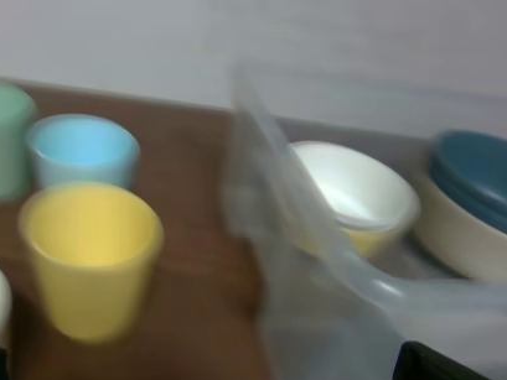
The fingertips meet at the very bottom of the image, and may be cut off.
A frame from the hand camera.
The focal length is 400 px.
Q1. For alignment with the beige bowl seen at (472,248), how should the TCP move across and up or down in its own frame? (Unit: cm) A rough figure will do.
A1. The alignment correction needed for the beige bowl seen at (472,248) in the tool frame is 24 cm right and 10 cm down.

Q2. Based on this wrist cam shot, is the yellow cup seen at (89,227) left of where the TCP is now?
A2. yes

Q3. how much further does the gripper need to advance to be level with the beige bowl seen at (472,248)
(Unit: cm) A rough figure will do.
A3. Looks like 22 cm.

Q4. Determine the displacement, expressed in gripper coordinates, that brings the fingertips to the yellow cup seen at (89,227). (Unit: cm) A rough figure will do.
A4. Move 7 cm left, 5 cm down and 18 cm forward.

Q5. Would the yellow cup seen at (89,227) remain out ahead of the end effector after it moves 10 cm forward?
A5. yes

